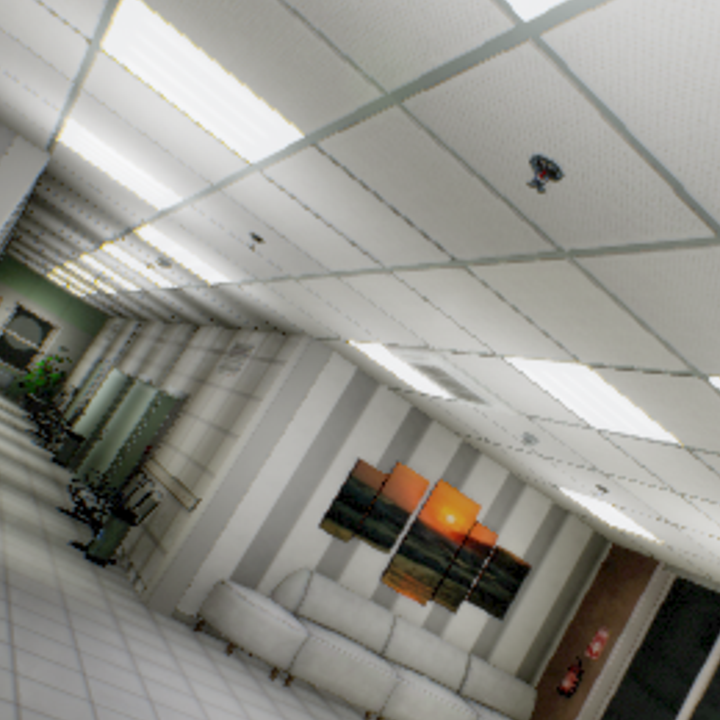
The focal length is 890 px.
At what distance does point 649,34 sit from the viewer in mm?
2336

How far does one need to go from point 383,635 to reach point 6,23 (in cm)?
706

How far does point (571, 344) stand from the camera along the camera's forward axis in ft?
16.3

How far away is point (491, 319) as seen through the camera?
17.8 feet

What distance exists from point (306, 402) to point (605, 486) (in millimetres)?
3419

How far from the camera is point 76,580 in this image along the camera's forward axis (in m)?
8.81

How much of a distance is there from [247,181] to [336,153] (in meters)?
1.45

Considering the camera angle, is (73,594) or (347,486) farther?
(347,486)

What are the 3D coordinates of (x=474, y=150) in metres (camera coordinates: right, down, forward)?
(0.47, -0.80, 3.55)

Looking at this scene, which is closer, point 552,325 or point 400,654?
point 552,325

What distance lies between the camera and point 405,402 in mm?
10258

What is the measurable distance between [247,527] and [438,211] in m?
6.09

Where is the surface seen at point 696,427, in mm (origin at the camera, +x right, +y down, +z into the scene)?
(2004, 409, 5001)

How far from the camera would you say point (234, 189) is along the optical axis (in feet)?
20.2

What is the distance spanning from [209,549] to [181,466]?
78.5 inches

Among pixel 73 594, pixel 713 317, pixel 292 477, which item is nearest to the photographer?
pixel 713 317

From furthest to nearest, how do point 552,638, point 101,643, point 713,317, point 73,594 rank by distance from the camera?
point 552,638, point 73,594, point 101,643, point 713,317

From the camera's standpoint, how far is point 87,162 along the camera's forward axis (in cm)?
810

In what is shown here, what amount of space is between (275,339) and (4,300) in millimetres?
16885

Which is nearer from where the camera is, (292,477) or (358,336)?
(358,336)

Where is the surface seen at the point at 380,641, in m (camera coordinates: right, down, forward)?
(0.28, 3.27, 9.99)

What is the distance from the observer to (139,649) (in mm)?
7549

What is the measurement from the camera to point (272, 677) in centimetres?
897
